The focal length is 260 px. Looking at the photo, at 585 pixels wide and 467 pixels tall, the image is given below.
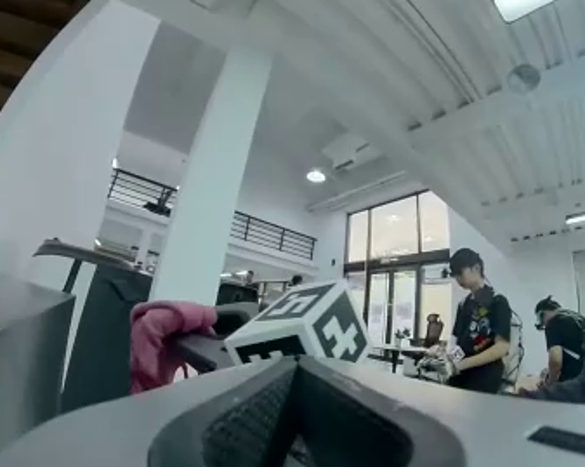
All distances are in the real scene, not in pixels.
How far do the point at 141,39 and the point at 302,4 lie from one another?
169.3 centimetres

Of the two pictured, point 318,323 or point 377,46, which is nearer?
point 318,323

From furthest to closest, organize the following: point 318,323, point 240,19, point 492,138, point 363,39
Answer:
point 492,138
point 363,39
point 240,19
point 318,323

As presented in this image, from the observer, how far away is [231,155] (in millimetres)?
1033

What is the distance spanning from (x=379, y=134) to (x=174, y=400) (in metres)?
2.183

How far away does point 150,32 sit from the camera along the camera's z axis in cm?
205.8

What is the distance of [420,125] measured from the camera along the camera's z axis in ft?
6.738

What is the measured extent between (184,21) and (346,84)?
1105 millimetres

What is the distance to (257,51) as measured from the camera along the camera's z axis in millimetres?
1218

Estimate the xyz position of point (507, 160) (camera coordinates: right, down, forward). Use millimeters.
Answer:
(2208, -741, 2187)

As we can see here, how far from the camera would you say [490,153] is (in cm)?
216.1

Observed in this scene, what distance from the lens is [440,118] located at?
1895 millimetres

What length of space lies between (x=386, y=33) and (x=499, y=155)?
174.0 centimetres

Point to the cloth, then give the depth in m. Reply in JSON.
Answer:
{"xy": [165, 330], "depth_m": 0.220}

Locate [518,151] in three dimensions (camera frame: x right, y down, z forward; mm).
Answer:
(2209, -791, 2029)

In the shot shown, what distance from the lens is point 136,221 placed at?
5650mm

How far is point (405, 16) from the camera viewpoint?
1210mm

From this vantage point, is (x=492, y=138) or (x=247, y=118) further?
(x=492, y=138)
